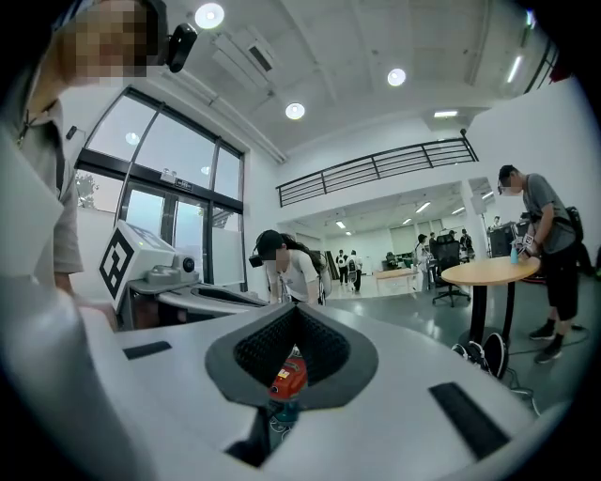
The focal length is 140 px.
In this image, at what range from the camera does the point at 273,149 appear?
4.565 metres

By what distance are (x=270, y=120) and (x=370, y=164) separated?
3410 millimetres

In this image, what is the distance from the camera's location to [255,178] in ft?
13.393

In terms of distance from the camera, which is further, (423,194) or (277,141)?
(277,141)

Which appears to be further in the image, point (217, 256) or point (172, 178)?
point (217, 256)

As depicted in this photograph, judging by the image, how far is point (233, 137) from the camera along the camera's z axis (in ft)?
11.380

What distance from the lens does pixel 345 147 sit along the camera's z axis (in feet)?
13.122

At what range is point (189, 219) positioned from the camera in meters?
2.466

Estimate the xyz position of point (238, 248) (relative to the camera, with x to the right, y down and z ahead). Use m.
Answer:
(-1.495, 0.343, 3.543)

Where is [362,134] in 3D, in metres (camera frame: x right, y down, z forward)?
(2.138, -3.232, 3.764)

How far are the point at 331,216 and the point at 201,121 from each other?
4648mm

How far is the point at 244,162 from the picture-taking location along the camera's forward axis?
4.106 metres

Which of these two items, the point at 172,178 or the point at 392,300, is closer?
the point at 172,178

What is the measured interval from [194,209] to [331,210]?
352.5cm

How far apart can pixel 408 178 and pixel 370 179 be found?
104.5 cm

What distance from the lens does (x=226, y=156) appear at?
366.3 cm

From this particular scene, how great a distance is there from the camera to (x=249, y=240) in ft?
11.980

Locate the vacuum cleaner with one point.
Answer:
(288, 374)
